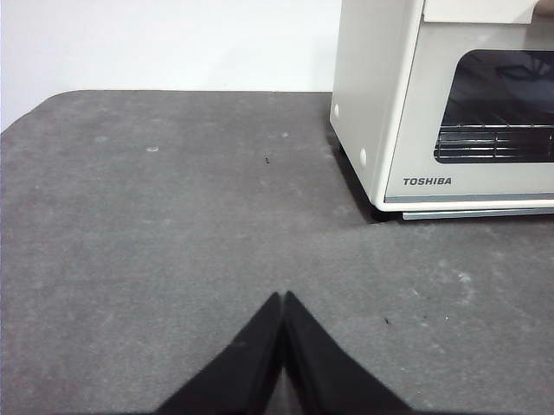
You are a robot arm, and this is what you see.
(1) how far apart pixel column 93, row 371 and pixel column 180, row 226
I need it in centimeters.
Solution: Approximately 15.0 centimeters
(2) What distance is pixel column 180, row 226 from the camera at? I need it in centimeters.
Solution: Approximately 36.0 centimeters
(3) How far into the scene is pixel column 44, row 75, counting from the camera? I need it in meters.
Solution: Approximately 0.667 meters
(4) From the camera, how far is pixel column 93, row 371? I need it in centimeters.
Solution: Approximately 23.4 centimeters
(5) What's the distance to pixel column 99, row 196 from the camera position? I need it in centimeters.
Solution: Approximately 39.7 centimeters
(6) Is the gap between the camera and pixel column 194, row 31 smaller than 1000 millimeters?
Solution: Yes
